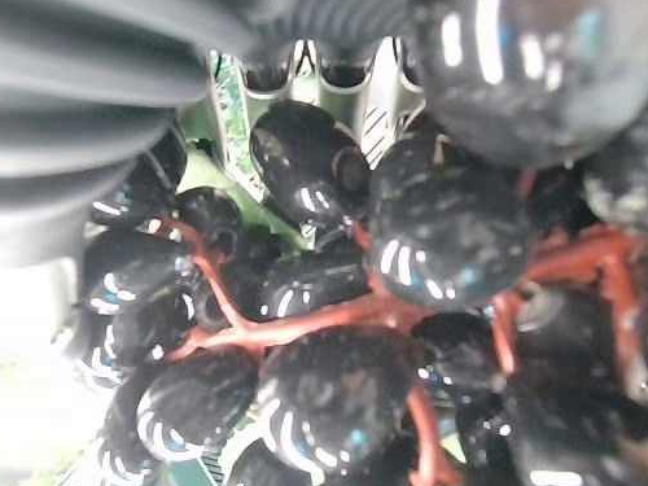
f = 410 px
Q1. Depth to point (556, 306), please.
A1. 6.5 centimeters.

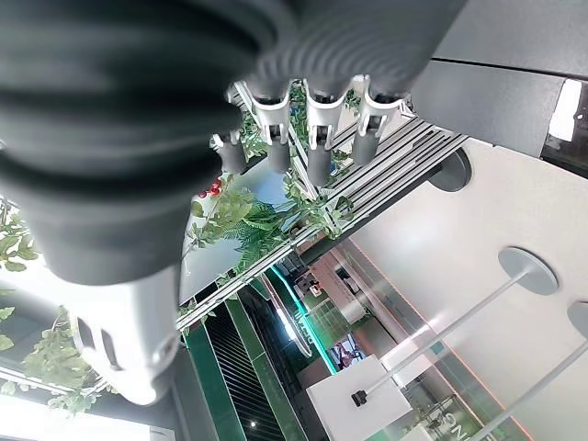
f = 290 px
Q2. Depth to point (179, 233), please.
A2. 7.2 centimeters.

